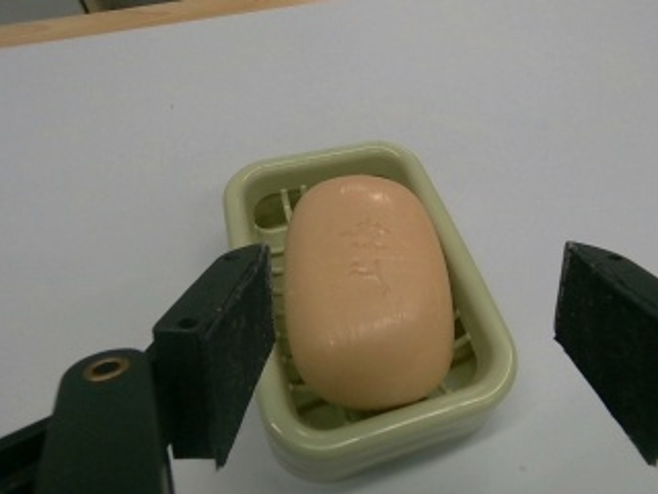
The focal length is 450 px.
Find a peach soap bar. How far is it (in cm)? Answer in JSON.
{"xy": [367, 283], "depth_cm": 13.6}
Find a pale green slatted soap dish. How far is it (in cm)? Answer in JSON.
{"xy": [330, 439], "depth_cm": 12.7}
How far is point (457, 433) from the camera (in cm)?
15.0
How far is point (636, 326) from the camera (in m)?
0.072
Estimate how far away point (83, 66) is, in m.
0.269
